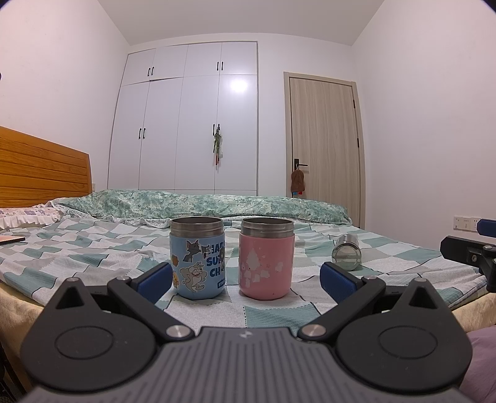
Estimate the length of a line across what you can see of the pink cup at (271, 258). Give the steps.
Actual size ≈ 7.9 cm
Edge pixels: (238, 257), (293, 259)
Size in pixels = √((293 - 238)² + (259 - 257)²) = 55 px
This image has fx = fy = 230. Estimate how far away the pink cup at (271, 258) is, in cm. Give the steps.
Distance from the camera = focal length × actual size / size in pixels = 230 × 7.9 / 55 = 33.0 cm
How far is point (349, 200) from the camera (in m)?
2.372
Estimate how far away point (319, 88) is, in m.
2.357
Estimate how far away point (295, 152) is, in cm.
235.7
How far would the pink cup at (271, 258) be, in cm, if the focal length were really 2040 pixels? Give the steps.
Distance from the camera = focal length × actual size / size in pixels = 2040 × 7.9 / 55 = 293.0 cm
